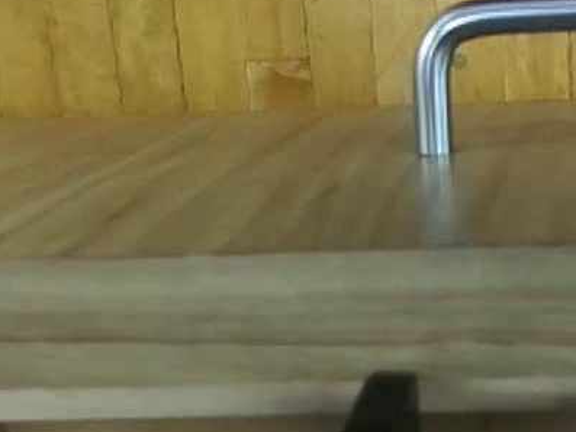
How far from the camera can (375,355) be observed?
0.15 m

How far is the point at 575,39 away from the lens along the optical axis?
2.954 feet

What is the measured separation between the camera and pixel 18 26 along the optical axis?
1.01 m

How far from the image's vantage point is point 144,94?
1.00m

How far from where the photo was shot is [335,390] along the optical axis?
15.4 centimetres
